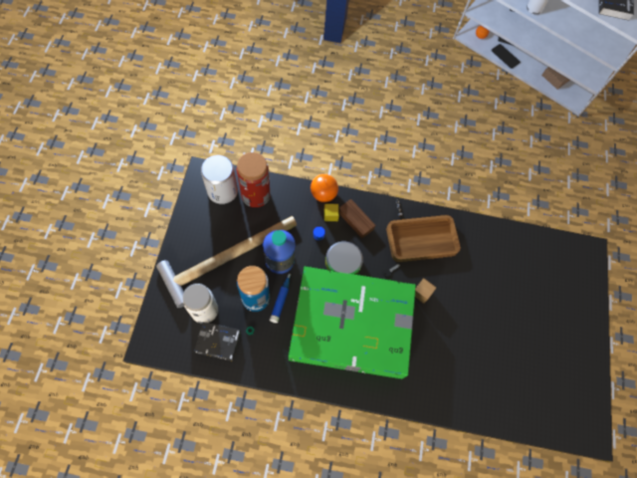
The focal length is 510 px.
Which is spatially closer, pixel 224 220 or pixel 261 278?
pixel 261 278

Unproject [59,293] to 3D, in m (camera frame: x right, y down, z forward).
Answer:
(-1.027, 0.215, 2.049)

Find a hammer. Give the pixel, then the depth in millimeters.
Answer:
(214, 261), 1176 millimeters

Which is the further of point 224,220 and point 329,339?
point 224,220

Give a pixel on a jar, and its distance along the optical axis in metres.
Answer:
(253,288), 1.034 metres

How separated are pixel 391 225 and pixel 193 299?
0.502 metres

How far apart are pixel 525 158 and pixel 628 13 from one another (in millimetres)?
693

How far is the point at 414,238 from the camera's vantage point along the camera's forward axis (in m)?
1.249

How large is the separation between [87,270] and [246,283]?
4.319 ft

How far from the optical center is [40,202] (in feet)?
7.181

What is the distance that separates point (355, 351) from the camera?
1081mm

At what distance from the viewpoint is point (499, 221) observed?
1.282m

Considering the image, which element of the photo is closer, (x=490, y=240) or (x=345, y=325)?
(x=345, y=325)

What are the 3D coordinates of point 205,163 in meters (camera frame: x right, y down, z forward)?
(-0.257, -0.171, 1.174)

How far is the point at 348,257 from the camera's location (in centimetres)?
118.7

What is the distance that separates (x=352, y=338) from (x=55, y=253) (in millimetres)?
1541

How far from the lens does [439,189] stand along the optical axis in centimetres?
231.7

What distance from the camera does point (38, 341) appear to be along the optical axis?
6.481 ft

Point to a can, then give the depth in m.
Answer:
(343, 258), 1.186 m

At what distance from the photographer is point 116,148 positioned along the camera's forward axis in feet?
7.564
